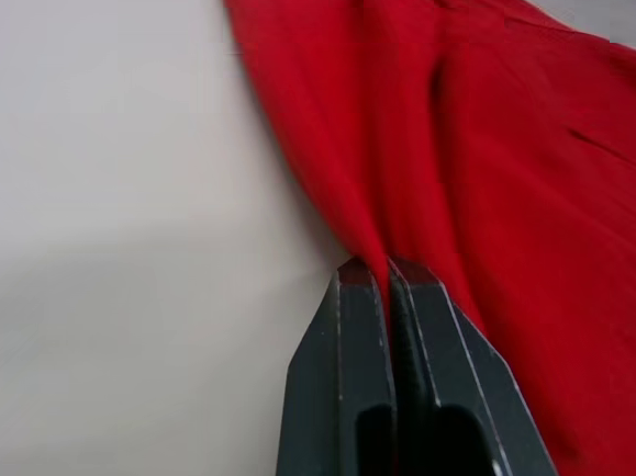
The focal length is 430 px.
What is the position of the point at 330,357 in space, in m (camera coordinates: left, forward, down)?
(-0.002, 0.064, 0.018)

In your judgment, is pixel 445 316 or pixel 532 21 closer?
pixel 445 316

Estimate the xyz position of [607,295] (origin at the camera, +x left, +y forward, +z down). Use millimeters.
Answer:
(-73, 106, 14)

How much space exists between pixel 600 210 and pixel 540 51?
0.08 meters

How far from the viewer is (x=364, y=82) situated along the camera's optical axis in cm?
13.0

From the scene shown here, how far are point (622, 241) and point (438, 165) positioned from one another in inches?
2.32

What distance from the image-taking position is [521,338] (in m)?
0.09

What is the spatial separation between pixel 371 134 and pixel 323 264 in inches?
1.48

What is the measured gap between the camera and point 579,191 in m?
0.13

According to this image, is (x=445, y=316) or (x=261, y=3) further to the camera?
(x=261, y=3)

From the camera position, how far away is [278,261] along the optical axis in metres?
0.10

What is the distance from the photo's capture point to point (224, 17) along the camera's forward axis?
0.528ft

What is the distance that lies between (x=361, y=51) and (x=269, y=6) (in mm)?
39

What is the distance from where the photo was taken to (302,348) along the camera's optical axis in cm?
6.7

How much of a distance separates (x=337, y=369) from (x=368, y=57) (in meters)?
0.11

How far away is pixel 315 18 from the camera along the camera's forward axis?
0.500 ft

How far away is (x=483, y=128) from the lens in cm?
13.1

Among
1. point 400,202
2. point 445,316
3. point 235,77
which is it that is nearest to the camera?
point 445,316

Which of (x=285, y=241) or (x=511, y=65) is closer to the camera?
(x=285, y=241)

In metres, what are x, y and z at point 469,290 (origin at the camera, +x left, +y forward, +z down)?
(-0.034, 0.096, 0.012)

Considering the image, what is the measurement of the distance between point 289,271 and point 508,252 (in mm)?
54

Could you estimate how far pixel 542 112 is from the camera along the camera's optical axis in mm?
149

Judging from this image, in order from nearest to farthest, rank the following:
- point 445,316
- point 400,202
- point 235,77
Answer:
point 445,316 → point 400,202 → point 235,77
